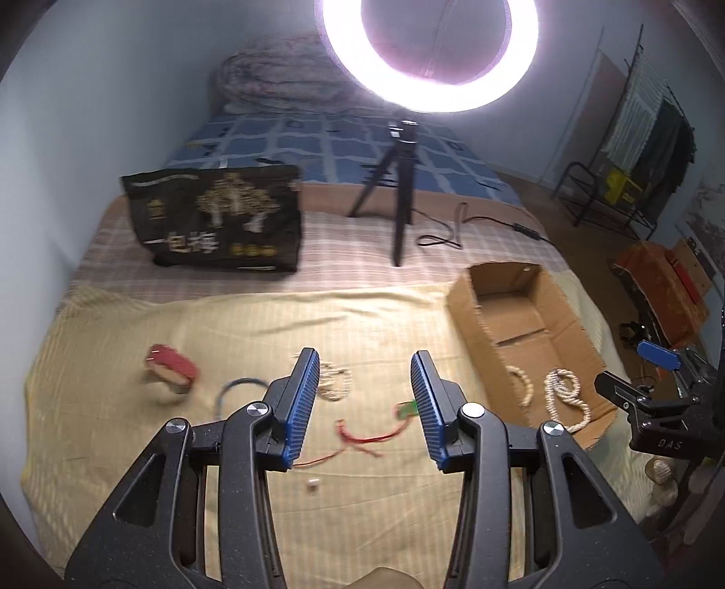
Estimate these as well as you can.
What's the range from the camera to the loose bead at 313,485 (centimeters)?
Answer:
20.0
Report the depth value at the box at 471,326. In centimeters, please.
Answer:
29.8
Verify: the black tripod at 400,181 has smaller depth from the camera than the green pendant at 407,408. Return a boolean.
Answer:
false
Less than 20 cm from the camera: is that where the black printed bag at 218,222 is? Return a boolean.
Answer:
false
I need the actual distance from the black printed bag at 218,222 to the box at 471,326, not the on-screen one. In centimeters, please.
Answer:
31.7
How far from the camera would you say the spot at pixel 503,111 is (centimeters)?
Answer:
140.0
